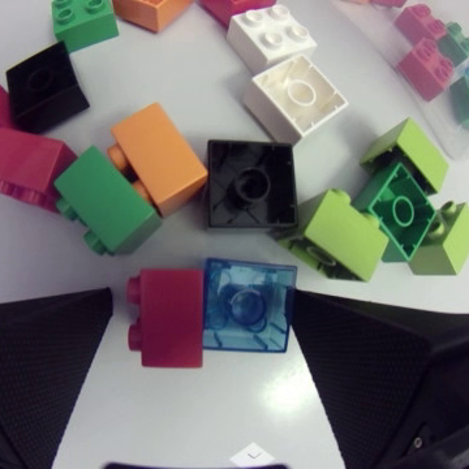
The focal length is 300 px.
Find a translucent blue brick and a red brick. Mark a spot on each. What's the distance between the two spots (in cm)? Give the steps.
Translucent blue brick: at (252, 304), depth ~ 9.5 cm
Red brick: at (170, 317), depth ~ 8.6 cm
Gap in the image plane ~ 2.6 cm
Depth gap = 9.5 - 8.6 = 0.9 cm
Total distance = sqrt(gap in the image plane**2 + depth gap**2) = sqrt(2.6**2 + 0.9**2) = 2.8 cm
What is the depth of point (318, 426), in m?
0.11
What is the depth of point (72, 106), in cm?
11.3
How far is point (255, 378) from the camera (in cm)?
11.3
